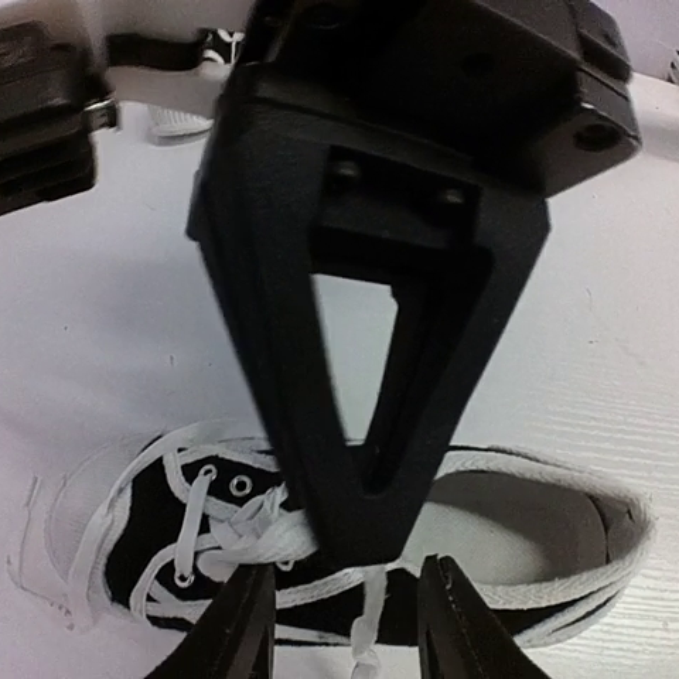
Question: In gripper-forward terms, how far away is the shoe at (140, 536) from the tips, in centimeters?
Answer: 5 cm

Question: how far left or right do the fingers have to go to be in line with the shoe at (140, 536)
(Unit: centimeters)
Answer: left 8 cm

